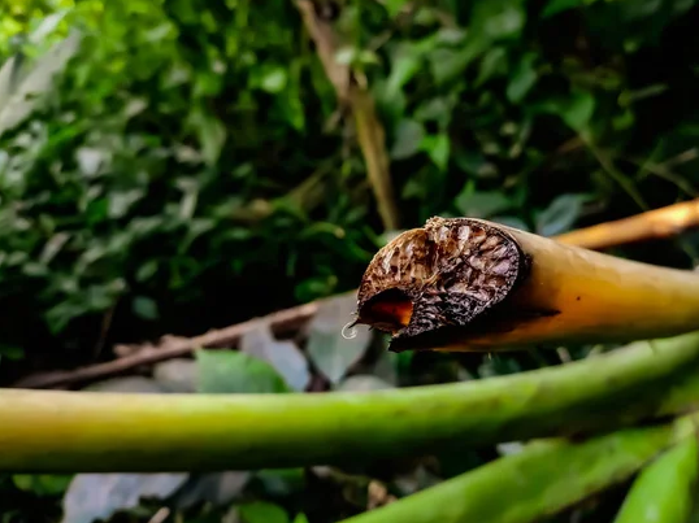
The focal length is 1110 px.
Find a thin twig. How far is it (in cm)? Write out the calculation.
Position in the image: (172, 349)
Edge pixels: (13, 386), (317, 308)
Apparent size = sqrt((317 - 13)**2 + (386 - 308)**2) = 314 px
Real size ~ 17.4 cm
Depth = focal length * real size / apparent size = 1110 * 17.4 / 314 = 61.5 cm
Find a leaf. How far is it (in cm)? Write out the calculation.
Position in the image: (333, 340)
Edge pixels: (334, 383), (337, 296)
Apparent size = sqrt((337 - 334)**2 + (383 - 296)**2) = 87 px
Real size ~ 4.3 cm
Depth = focal length * real size / apparent size = 1110 * 4.3 / 87 = 54.9 cm
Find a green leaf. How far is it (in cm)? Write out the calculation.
Position in the image: (235, 374)
Edge pixels: (198, 366), (286, 384)
Apparent size = sqrt((286 - 198)**2 + (384 - 366)**2) = 90 px
Real size ~ 3.9 cm
Depth = focal length * real size / apparent size = 1110 * 3.9 / 90 = 48.1 cm
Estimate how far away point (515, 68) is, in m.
0.580
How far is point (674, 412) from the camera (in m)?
0.420
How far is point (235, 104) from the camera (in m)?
0.722
